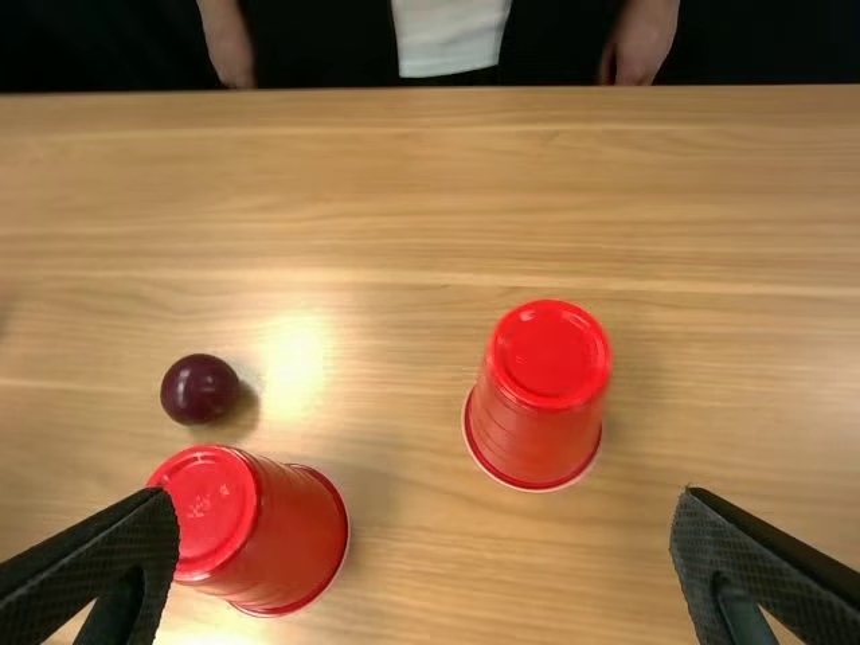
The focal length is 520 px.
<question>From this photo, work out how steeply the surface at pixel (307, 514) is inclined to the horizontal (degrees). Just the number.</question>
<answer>83</answer>
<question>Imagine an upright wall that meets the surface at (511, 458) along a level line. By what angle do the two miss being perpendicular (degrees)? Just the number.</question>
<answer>84</answer>
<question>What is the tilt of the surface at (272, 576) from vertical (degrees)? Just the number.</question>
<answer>8</answer>
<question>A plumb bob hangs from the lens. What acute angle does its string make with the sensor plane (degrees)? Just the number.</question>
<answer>61</answer>
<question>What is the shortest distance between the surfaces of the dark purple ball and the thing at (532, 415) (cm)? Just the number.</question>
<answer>16</answer>
